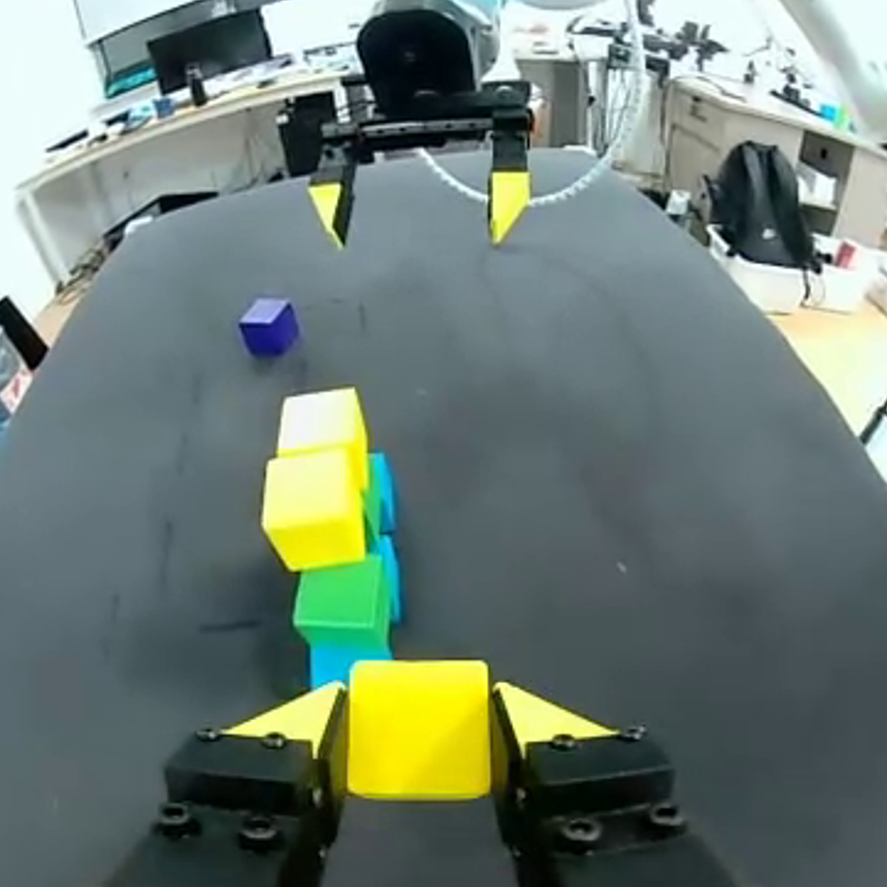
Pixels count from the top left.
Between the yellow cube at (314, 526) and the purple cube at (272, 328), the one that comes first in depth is the yellow cube.
